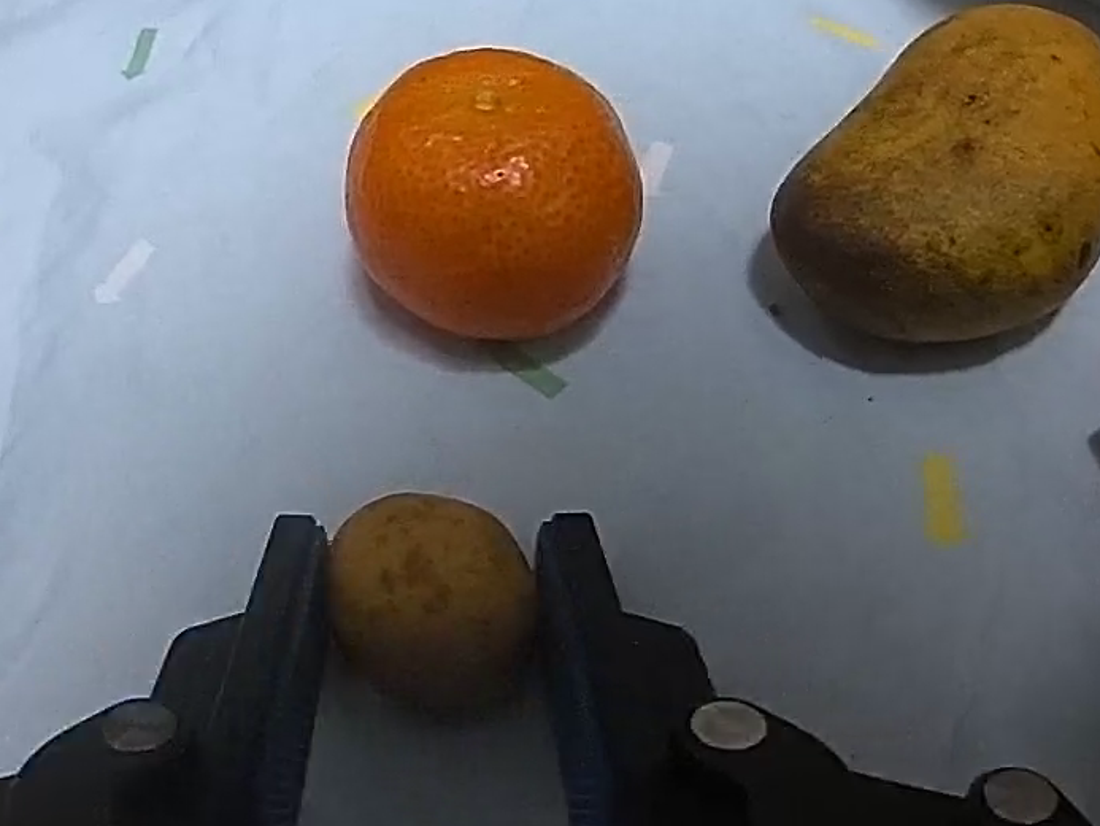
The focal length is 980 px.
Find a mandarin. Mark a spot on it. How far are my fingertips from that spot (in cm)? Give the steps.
Where the fingertips would meet: at (427, 548), depth ≈ 13.1 cm
Mandarin: at (489, 173), depth ≈ 13.2 cm
Forward = object depth - fingertip depth = 13.2 - 13.1 = 0.1 cm
Right of the fingertips ≈ 0.8 cm
Down from the fingertips ≈ -5.1 cm
Total distance = √(forward² + right² + down²) = √(0.1² + 0.8² + (-5.1)²) = 5.2 cm
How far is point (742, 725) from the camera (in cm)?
7.6
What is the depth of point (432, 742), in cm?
11.3
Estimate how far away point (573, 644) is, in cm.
9.3
